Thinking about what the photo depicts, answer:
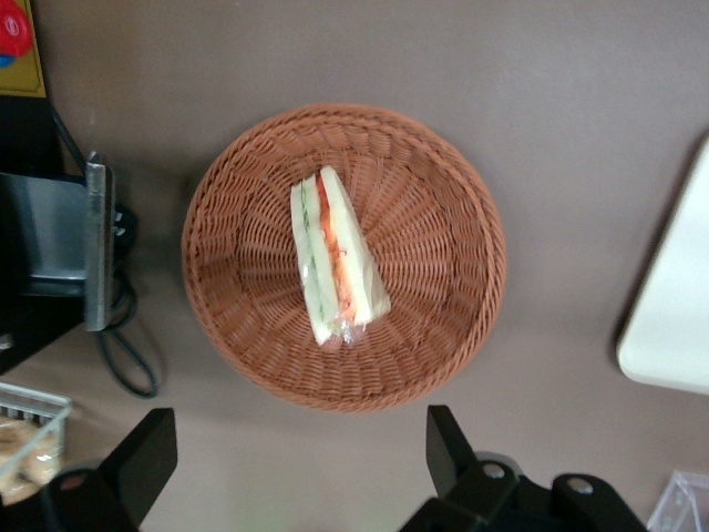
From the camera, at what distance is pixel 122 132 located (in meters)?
0.41

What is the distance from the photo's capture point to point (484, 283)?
0.39 metres

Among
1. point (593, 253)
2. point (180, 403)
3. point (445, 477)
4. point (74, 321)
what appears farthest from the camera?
point (180, 403)

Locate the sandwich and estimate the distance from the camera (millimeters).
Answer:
(336, 257), 342 millimeters

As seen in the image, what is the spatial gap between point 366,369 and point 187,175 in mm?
268

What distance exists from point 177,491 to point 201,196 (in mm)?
421

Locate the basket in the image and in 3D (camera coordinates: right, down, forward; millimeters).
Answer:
[443,222], at (82, -47, 411)

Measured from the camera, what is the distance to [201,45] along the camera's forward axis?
14.98 inches

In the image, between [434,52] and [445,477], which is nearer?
[445,477]

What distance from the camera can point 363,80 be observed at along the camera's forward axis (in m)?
0.38

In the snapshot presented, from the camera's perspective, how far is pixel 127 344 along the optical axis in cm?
48.7

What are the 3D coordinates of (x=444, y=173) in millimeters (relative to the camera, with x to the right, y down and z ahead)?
(73, -82, 357)

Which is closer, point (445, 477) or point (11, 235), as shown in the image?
point (445, 477)

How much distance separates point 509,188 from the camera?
40.7 centimetres

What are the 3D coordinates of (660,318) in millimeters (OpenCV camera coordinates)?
(310, 48, 436)

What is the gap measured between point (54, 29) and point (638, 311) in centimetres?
61.5

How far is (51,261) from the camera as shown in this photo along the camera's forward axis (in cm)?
40.5

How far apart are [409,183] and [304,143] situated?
0.334ft

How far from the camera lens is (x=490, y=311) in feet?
1.27
